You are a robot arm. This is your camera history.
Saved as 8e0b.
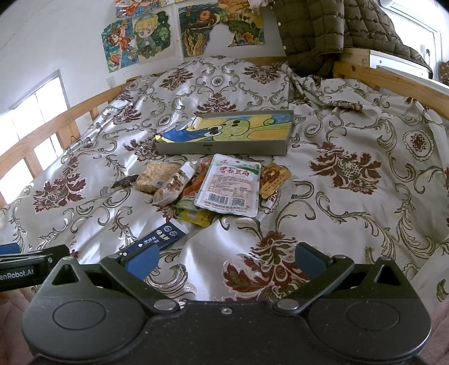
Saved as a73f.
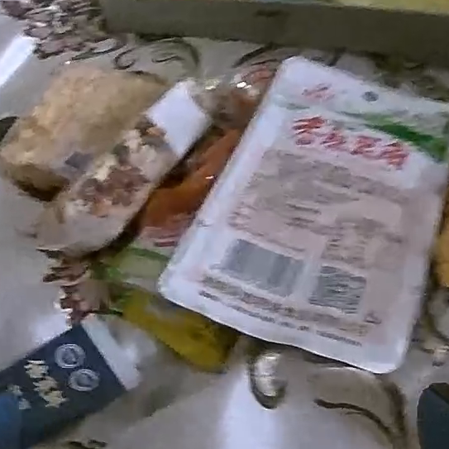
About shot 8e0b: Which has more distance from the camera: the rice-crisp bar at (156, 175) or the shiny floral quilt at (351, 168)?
The rice-crisp bar

